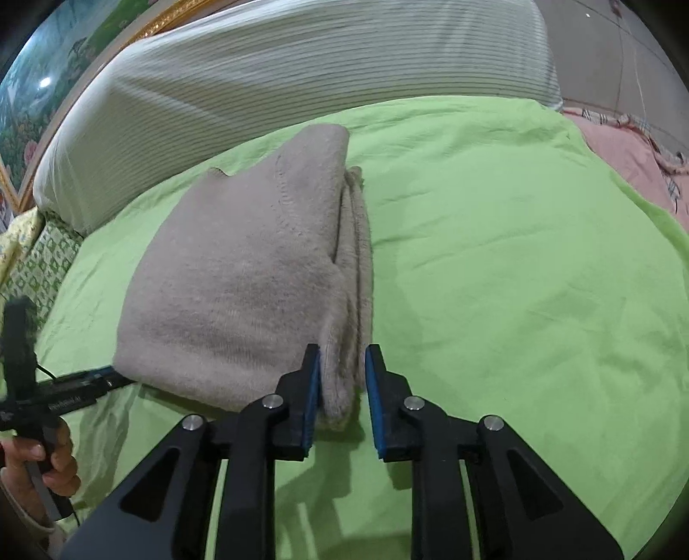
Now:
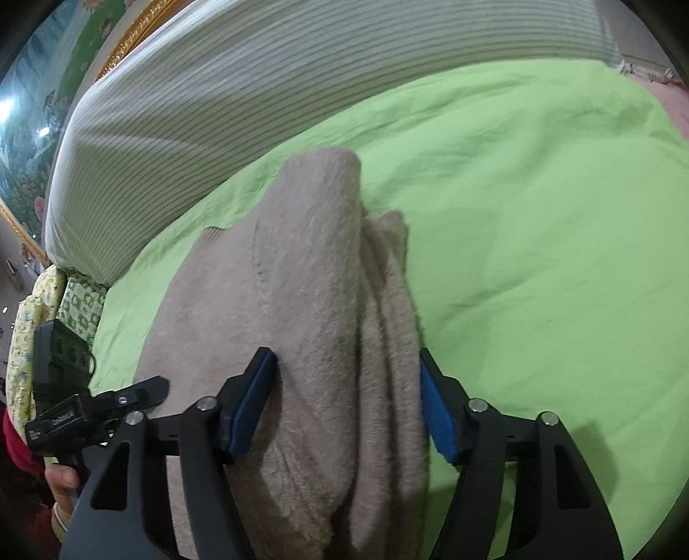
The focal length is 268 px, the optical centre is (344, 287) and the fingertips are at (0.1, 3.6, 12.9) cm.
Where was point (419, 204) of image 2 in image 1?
[372, 169]
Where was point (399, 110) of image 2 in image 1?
[370, 119]
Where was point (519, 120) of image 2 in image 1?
[445, 129]
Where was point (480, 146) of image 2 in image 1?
[416, 142]
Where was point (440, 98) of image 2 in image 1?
[399, 114]
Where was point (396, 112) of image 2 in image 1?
[368, 119]
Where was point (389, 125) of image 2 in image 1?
[362, 127]
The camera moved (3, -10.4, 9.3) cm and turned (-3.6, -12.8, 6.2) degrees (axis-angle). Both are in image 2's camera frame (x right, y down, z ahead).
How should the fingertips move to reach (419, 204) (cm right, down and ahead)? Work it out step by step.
Same point in image 1: (372, 169)
Lens distortion: too large to triangulate
Depth by eye ~ 16.5 cm
Right of the camera ~ 4.9 cm
Down from the camera ~ -5.4 cm
Offset = (right, down, depth) - fingertips = (4.9, -5.4, 16.5) - (0.1, 3.6, 12.9) = (4.8, -9.0, 3.6) cm
Between the fingers? no
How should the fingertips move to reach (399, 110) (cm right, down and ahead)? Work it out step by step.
Same point in image 1: (370, 119)
Lens distortion: too large to triangulate
Depth by eye ~ 22.4 cm
Right of the camera ~ 5.6 cm
Down from the camera ~ -17.8 cm
Offset = (right, down, depth) - fingertips = (5.6, -17.8, 22.4) - (0.1, 3.6, 12.9) = (5.5, -21.4, 9.5) cm
Between the fingers? no
